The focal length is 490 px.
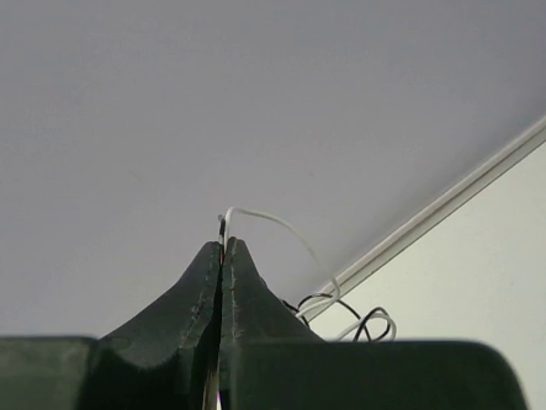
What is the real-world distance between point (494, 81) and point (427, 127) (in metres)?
0.098

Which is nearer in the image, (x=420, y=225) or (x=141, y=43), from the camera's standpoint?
(x=141, y=43)

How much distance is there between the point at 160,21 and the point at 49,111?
15.2 centimetres

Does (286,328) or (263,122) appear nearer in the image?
(286,328)

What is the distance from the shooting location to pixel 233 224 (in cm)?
64.0

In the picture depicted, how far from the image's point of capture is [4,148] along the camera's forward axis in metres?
0.507

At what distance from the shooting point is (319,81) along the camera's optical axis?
559 mm

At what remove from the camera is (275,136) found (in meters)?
0.583

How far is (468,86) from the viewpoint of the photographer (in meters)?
0.612

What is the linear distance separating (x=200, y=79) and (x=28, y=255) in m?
0.307

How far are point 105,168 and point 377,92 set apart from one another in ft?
1.093

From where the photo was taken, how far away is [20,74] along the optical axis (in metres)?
0.470

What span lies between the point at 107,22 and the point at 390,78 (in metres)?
0.323

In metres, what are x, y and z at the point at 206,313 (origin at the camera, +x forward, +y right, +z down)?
(0.091, -0.013, 0.020)

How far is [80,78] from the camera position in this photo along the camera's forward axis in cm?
48.8

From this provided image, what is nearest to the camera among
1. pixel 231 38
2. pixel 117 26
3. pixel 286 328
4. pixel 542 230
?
pixel 286 328

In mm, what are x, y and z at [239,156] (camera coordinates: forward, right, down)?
(587, -41, -58)

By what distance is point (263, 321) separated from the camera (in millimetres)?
86

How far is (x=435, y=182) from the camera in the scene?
686 mm

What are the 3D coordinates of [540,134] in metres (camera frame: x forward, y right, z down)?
(0.652, 0.349, -0.092)

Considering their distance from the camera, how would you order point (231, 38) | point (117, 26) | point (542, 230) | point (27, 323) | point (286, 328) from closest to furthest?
point (286, 328) → point (117, 26) → point (231, 38) → point (542, 230) → point (27, 323)

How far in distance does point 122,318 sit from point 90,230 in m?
0.157

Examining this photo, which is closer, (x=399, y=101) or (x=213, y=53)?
(x=213, y=53)
